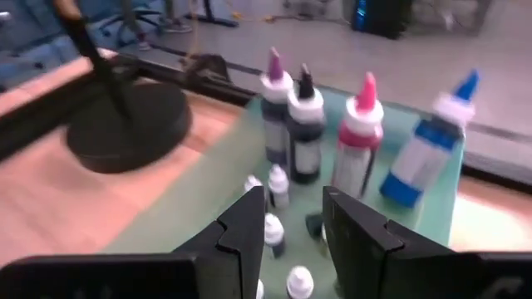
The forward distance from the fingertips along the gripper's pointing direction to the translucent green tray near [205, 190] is 15.3 cm.
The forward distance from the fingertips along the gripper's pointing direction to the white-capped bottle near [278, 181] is 11.2 cm.
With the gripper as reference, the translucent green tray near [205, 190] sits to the left.
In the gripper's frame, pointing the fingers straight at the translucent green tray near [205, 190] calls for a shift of 7.9 cm left and 8.3 cm down.
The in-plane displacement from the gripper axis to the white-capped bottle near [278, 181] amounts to 0.5 cm left and 5.1 cm down.
